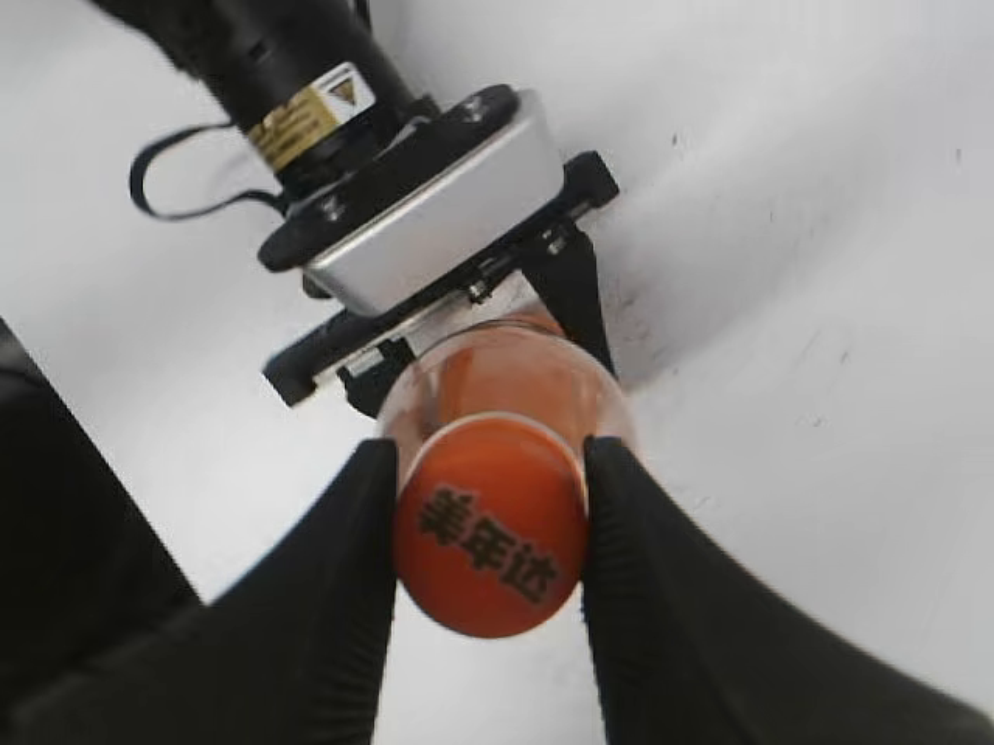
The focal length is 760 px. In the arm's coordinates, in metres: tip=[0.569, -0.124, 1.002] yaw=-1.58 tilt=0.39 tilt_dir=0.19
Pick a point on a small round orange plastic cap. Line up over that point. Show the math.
Small round orange plastic cap: at (490, 536)
Spot straight below the gripper: (493, 504)
Offset right in the image: about 0.001 m
Offset up in the image: about 0.001 m
Image right, in the arm's axes = (cos(yaw), sin(yaw)) = (cos(-1.58), sin(-1.58)) = (-0.009, -1.000)
Image up, in the arm's axes = (-sin(yaw), cos(yaw)) = (1.000, -0.009)
Move = offset right * image right + offset up * image up = 0.001 * (-0.009, -1.000) + 0.001 * (1.000, -0.009) = (0.001, -0.001) m
New position = tip + move = (0.569, -0.124) + (0.001, -0.001) = (0.570, -0.125) m
Length of the move = sqrt(0.001^2 + (-0.001)^2) = 0.001 m
Already lined up (within 0.02 m)? 0.001 < 0.02, so yes
